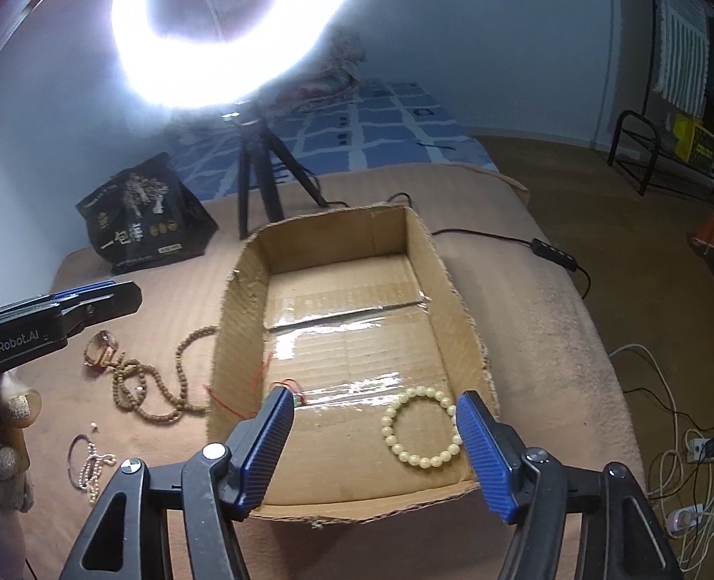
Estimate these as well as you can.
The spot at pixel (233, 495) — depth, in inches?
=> Approx. 2.4 inches.
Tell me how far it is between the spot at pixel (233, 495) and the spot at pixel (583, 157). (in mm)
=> Approx. 1927 millimeters.
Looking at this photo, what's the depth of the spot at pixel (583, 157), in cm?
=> Approx. 124.0 centimeters.
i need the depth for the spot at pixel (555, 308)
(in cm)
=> Approx. 26.6 centimeters.
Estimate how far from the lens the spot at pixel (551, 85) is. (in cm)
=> Approx. 114.1 centimeters.
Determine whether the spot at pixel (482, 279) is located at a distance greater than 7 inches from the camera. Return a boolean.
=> True
